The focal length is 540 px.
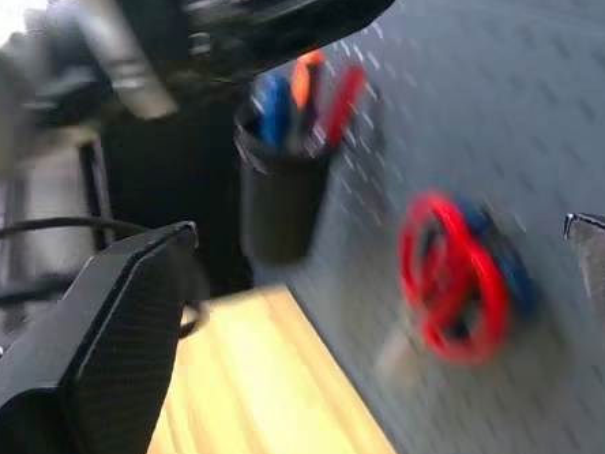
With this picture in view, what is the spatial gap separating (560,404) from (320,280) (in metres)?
0.327

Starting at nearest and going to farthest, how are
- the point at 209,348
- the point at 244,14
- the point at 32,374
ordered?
the point at 32,374 < the point at 244,14 < the point at 209,348

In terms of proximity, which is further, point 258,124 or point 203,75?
point 258,124

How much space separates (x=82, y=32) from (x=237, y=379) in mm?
430

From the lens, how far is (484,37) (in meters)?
0.289

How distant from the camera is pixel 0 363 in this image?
0.068 metres

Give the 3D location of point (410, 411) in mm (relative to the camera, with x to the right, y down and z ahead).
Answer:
(91, 153, 453)

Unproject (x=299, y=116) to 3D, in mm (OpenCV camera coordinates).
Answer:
(-2, -79, 382)

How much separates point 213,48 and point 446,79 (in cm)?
17.3

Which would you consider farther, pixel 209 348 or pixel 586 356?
pixel 209 348

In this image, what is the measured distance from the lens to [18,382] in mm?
64

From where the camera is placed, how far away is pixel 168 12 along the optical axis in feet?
0.649

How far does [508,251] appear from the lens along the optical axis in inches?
11.59

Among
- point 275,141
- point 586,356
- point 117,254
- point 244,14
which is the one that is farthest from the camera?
point 275,141

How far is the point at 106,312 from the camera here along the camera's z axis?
7.4 cm

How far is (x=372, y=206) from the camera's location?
44.5 cm

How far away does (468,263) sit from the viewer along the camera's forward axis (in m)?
0.277

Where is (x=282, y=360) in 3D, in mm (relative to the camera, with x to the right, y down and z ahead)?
(-20, 141, 583)

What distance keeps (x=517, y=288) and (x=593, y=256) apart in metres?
0.193

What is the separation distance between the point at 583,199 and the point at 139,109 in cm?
20.5

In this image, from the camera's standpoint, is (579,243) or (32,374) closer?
(32,374)

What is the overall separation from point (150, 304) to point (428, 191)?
304mm

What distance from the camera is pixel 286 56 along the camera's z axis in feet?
0.731
